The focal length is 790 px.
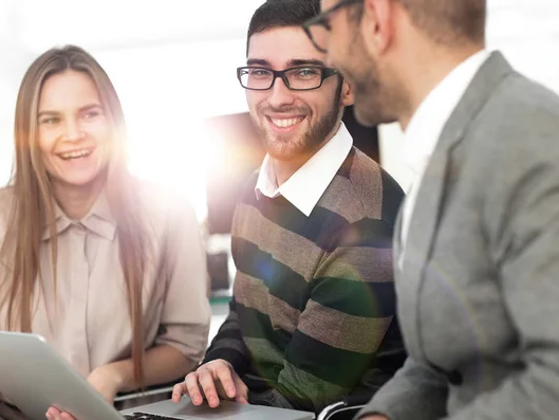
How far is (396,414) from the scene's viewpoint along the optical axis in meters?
1.01

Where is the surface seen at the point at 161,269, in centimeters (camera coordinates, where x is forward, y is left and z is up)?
(174, 26, -13)

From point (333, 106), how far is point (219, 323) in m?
1.84

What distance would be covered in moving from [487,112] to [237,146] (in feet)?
6.38

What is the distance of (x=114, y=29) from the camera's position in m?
3.73

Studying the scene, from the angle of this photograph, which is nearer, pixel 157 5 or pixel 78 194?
pixel 78 194

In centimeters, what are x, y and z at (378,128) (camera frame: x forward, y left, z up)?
(360, -45, 37)

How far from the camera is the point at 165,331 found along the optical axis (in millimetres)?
1775

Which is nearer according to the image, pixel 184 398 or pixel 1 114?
pixel 184 398

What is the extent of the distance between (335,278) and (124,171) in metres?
0.58

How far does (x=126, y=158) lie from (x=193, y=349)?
0.45m

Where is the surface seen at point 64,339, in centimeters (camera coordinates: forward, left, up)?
(170, 46, -28)

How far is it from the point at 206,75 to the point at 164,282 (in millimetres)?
2004

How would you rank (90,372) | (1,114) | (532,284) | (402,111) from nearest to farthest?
(532,284)
(402,111)
(90,372)
(1,114)

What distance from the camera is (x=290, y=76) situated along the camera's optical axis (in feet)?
5.20

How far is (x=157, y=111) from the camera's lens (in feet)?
11.6

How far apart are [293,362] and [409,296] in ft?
1.90

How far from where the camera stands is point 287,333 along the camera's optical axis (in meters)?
1.51

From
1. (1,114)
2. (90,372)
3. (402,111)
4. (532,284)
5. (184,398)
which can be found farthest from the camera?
(1,114)

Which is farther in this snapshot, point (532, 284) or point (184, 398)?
point (184, 398)

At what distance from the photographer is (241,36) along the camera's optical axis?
3.56m

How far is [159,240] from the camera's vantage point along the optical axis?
173 centimetres

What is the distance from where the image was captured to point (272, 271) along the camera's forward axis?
1.56 m
